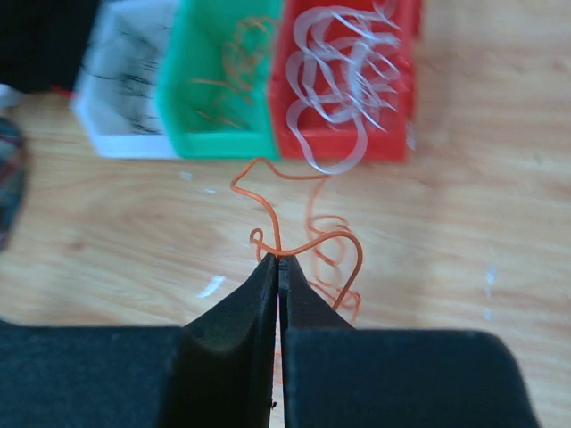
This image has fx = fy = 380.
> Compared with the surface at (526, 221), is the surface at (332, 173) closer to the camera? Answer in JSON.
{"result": false}
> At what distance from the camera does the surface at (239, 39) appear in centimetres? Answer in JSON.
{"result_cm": 44.7}
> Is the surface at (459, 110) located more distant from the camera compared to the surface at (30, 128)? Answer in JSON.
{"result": false}
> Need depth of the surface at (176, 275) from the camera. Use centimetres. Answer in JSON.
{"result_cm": 42.3}
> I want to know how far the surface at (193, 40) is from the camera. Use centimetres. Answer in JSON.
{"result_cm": 41.2}
